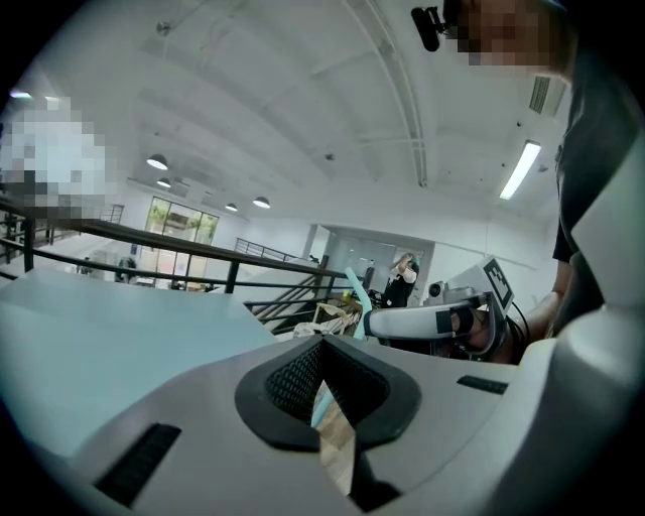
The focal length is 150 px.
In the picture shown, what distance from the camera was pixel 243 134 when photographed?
301.7 cm

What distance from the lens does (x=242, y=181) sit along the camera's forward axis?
208.08 inches

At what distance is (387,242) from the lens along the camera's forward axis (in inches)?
197.48

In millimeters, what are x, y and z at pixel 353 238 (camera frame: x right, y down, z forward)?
(1240, -775, 5894)

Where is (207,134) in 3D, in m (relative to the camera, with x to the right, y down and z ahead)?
(-3.098, -3.346, 2.837)

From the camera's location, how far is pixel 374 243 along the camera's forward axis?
5388mm

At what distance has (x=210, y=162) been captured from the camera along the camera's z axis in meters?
4.117

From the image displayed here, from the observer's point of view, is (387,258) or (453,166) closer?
(453,166)

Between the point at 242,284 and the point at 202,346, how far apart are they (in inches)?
30.02

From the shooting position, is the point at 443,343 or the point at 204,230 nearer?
the point at 443,343

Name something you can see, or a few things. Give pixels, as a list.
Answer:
- straw (364, 300)

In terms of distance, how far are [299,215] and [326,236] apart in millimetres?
1508

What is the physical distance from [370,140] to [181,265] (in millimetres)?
8510

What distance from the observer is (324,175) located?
14.382 feet

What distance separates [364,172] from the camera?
3.749 m

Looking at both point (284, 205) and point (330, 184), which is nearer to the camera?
point (330, 184)

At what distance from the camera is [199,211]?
17.645ft

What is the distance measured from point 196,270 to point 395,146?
9029 millimetres
